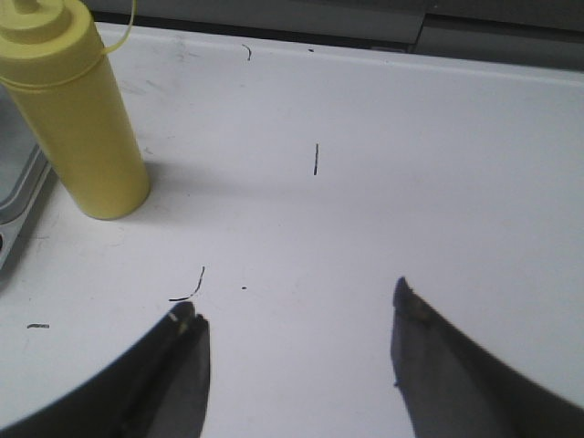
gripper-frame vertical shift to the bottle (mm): up 50
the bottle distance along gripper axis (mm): 164
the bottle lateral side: left
